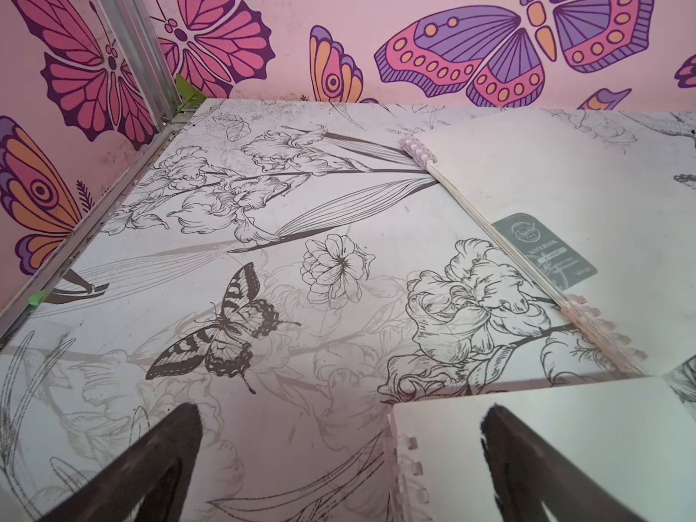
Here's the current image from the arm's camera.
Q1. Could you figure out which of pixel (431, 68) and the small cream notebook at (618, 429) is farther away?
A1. Pixel (431, 68).

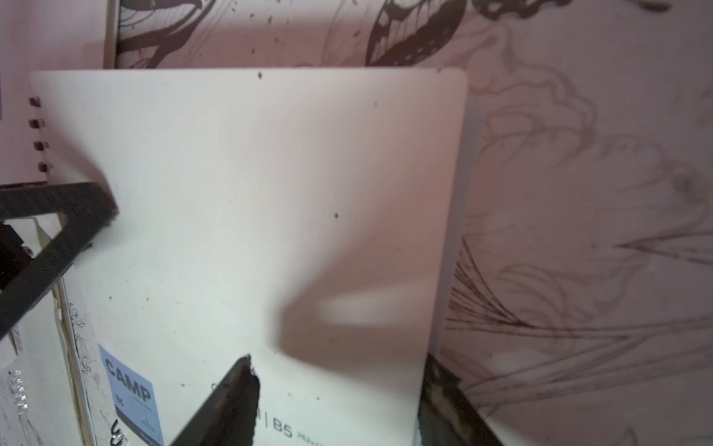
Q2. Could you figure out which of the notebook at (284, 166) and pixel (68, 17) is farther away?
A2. Pixel (68, 17).

